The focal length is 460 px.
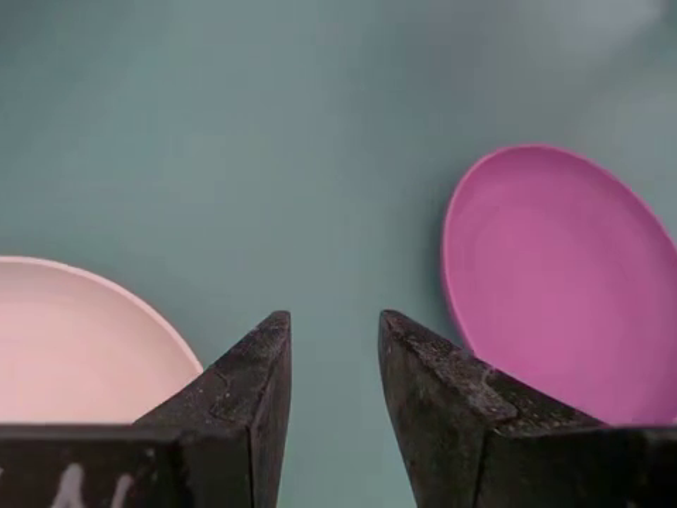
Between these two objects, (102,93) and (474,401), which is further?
(102,93)

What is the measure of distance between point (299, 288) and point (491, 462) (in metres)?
0.198

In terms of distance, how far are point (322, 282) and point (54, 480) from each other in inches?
8.85

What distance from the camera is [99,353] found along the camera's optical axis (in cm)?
19.9

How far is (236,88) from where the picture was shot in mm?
284

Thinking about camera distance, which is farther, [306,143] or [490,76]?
[490,76]

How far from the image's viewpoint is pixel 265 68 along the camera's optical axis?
0.297 m

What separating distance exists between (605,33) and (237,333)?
1.444ft

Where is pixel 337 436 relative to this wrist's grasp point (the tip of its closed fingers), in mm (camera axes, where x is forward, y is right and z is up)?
(122, -1, -73)

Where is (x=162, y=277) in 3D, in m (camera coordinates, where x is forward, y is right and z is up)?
(0.228, -0.091, -0.012)

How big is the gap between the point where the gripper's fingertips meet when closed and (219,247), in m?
0.151

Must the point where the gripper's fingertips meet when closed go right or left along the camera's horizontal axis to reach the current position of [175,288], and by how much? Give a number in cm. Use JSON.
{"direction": "left", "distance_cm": 8.4}

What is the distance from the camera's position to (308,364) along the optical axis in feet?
0.784

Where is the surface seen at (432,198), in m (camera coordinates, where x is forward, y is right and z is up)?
(0.306, 0.060, 0.036)

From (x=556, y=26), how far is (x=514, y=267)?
25.3 cm

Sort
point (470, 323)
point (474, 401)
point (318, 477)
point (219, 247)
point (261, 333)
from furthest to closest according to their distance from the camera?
point (470, 323), point (219, 247), point (318, 477), point (261, 333), point (474, 401)

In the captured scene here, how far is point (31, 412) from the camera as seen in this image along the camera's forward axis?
7.22 inches

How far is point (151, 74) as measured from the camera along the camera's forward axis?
0.267 meters

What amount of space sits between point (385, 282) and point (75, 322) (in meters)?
0.166

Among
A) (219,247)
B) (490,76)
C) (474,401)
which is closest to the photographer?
(474,401)

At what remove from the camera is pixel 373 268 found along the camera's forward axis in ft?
0.894

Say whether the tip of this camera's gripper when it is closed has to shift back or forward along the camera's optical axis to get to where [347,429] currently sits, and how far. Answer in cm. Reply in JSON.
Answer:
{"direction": "forward", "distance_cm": 12.5}

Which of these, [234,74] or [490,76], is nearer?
[234,74]

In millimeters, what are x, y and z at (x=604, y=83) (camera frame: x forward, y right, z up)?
(416, 228, 147)

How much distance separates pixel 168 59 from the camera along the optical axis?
27.4 cm

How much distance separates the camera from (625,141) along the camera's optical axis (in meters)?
0.398

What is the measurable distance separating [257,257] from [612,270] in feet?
0.822
